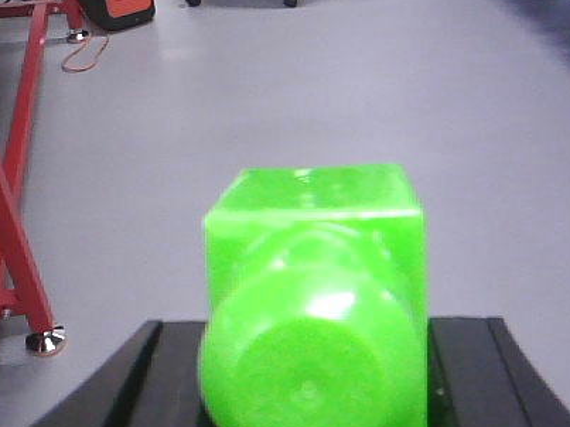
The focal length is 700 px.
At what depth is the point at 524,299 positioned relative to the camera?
61.56 inches

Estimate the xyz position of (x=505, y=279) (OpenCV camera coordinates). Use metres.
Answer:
(0.504, 0.151, 1.608)

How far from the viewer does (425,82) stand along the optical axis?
7.343ft

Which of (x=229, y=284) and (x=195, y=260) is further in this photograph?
(x=195, y=260)

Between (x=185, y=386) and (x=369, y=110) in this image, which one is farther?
(x=369, y=110)

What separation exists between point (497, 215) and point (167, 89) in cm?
108.8

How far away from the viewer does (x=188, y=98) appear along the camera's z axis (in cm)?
216.8

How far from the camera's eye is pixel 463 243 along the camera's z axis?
5.547 ft

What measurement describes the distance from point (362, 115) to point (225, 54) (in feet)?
1.895

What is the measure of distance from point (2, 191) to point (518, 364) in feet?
4.010

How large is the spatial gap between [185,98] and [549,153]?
1092 mm

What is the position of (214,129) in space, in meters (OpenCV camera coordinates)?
(-0.209, -0.247, 2.047)

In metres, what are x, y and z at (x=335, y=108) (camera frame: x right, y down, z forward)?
(0.154, -0.323, 2.131)

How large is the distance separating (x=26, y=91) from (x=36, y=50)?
24.8 centimetres

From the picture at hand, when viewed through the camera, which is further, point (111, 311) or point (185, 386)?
point (111, 311)

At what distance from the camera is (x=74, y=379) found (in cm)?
139.9

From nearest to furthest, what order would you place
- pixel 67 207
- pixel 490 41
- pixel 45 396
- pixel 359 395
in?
1. pixel 359 395
2. pixel 45 396
3. pixel 67 207
4. pixel 490 41

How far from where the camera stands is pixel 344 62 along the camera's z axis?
2334 mm

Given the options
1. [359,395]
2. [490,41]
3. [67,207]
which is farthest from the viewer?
[490,41]

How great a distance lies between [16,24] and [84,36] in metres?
0.296

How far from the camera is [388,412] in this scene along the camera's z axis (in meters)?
0.085

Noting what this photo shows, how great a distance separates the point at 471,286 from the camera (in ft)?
5.211

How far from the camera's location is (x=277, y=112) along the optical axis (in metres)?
2.111
